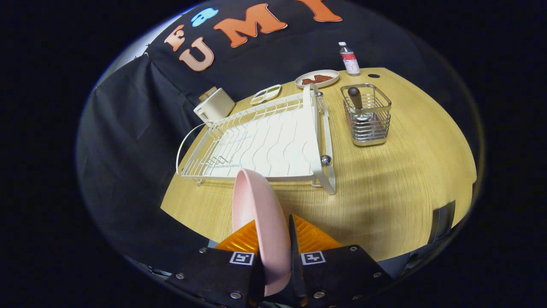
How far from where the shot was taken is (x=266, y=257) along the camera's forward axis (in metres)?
0.070

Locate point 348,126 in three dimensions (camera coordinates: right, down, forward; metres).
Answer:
(0.155, -0.082, 0.273)

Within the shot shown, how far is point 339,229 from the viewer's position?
17.3 centimetres

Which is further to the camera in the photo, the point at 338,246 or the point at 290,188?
the point at 290,188

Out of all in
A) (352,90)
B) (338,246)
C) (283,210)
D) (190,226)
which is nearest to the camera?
(338,246)

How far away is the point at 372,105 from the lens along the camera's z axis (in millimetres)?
219

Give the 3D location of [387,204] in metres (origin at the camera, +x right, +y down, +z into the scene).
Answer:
(0.167, 0.079, 0.154)

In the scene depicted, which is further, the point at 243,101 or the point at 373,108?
the point at 243,101

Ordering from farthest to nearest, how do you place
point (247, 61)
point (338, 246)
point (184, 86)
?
point (184, 86) → point (247, 61) → point (338, 246)

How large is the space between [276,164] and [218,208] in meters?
0.194

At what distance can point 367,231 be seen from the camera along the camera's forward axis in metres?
0.147

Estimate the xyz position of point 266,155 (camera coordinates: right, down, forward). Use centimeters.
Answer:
(-2.6, -1.1, 33.3)

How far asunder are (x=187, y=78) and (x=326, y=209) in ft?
3.954

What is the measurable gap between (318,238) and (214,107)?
68.5 cm

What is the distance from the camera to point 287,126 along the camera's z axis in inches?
14.03

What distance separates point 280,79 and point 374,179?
0.750 m

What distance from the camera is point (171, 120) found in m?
0.813

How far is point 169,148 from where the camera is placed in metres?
0.840

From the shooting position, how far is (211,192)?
35.4 centimetres

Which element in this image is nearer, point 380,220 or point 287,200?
point 380,220

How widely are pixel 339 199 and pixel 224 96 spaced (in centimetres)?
75.4

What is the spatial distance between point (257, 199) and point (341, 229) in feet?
0.505

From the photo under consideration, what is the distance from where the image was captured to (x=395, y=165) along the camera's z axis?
178 millimetres
